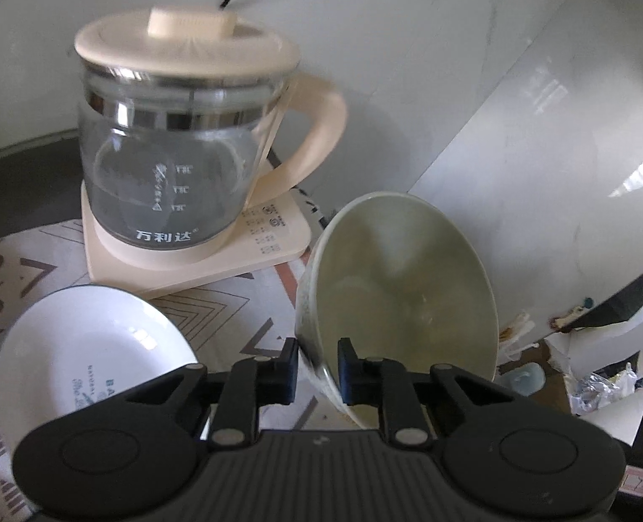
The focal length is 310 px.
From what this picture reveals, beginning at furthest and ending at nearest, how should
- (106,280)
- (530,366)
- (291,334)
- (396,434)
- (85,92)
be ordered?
(530,366) > (291,334) > (106,280) > (85,92) > (396,434)

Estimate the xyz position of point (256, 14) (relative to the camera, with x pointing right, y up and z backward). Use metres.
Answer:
(-0.068, 0.264, -0.252)

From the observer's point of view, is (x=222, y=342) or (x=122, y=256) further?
(x=222, y=342)

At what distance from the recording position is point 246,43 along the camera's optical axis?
153mm

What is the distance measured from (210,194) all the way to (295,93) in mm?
92

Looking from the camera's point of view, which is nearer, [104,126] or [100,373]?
[104,126]

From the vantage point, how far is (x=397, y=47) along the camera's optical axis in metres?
0.39

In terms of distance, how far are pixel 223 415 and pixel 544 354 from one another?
4.382 feet

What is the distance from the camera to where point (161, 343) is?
0.662 ft

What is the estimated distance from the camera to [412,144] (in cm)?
66.8

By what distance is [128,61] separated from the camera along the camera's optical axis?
10.4 cm

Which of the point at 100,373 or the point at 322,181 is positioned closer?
the point at 100,373

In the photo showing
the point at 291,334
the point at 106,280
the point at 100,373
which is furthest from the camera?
the point at 291,334

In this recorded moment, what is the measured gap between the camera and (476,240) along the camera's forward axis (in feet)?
2.50

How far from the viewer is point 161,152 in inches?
5.84

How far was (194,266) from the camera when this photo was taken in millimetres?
246

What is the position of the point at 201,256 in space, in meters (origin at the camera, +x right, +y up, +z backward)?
(-0.099, 0.004, -0.246)

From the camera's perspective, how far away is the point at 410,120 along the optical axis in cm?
57.8

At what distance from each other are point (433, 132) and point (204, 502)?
76.5 cm

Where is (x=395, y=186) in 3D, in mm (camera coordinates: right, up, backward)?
(201, 203, -821)

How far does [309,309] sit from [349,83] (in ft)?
1.34

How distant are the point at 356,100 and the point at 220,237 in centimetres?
34.9

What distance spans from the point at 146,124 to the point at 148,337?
149 mm
